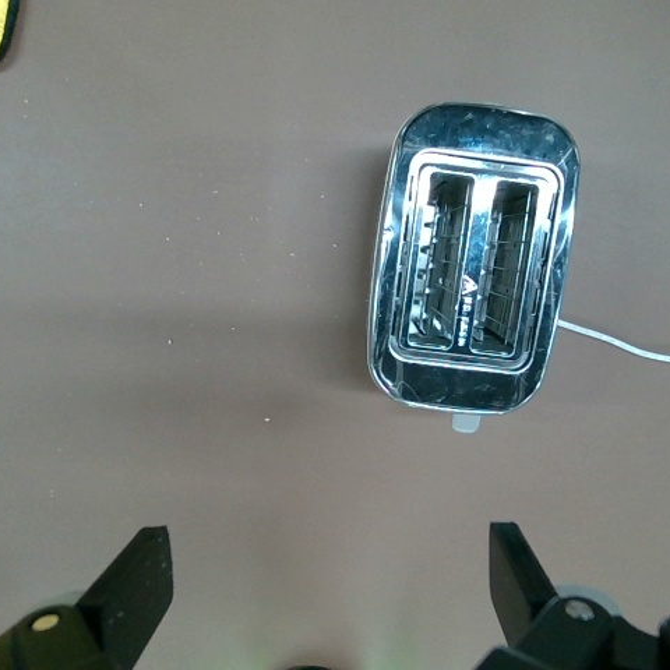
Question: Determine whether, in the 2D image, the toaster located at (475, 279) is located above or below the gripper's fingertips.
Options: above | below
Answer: above

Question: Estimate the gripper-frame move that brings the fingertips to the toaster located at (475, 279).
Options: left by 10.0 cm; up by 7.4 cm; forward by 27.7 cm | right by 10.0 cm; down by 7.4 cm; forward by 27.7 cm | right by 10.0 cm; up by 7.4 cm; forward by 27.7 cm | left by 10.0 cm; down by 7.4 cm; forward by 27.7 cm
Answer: right by 10.0 cm; up by 7.4 cm; forward by 27.7 cm

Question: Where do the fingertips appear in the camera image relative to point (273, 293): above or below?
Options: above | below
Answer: below

